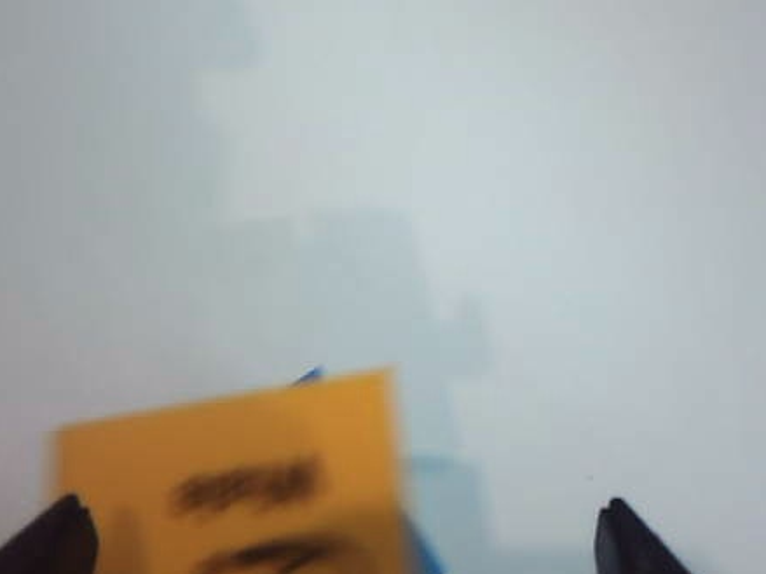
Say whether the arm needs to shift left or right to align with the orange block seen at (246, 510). Left.
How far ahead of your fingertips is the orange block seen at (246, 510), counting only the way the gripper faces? 0.014m.
